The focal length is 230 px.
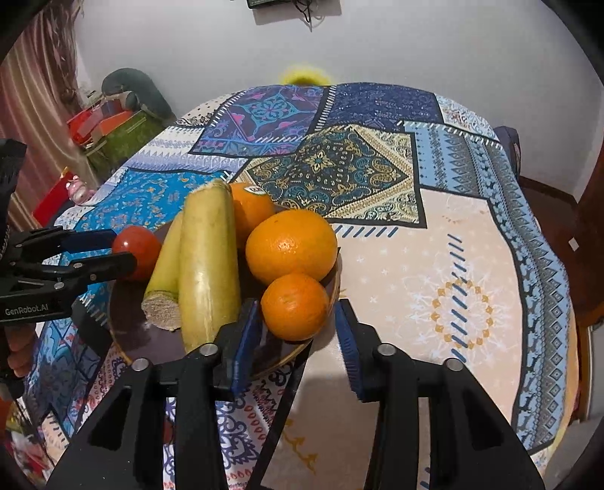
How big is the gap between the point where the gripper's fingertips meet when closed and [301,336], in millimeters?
22

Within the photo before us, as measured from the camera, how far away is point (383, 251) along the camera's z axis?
0.176m

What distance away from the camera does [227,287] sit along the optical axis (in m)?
0.121

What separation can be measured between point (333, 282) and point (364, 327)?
0.070m

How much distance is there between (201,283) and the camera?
0.117 metres

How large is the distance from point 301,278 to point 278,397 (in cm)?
7.8

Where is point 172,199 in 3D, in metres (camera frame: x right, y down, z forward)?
(-0.167, -0.068, 0.282)

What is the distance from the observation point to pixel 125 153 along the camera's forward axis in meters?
1.034

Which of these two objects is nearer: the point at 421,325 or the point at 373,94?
the point at 421,325

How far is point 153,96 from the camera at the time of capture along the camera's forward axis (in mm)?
1008

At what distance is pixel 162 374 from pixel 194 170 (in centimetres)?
33.2

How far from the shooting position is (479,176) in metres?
0.219

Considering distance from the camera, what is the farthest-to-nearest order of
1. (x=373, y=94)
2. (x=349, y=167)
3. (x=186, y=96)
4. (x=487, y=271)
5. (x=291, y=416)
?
(x=186, y=96) > (x=373, y=94) > (x=349, y=167) > (x=487, y=271) > (x=291, y=416)

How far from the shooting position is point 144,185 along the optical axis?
0.316 m

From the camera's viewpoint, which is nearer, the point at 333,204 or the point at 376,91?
the point at 333,204

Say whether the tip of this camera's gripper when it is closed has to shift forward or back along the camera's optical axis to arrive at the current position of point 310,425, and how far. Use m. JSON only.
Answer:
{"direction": "back", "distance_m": 0.020}

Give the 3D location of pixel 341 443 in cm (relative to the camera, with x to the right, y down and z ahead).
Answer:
(2.7, 11.4, 10.0)

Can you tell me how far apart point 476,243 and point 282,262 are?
0.169m

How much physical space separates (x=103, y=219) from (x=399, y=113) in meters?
0.485

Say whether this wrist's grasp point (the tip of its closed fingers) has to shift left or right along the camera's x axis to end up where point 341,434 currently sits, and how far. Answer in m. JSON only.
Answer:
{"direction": "right", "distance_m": 0.026}

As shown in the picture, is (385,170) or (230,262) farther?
(385,170)

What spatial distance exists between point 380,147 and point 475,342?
252 mm

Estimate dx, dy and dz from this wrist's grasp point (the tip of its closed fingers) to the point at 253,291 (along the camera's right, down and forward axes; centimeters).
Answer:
(-3.2, -0.5, 4.4)

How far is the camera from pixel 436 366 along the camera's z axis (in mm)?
66

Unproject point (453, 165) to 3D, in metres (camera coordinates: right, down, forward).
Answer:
(0.204, -0.108, 0.235)

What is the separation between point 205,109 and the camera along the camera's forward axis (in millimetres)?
396

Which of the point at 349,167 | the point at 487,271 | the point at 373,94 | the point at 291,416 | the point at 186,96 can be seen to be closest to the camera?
the point at 291,416
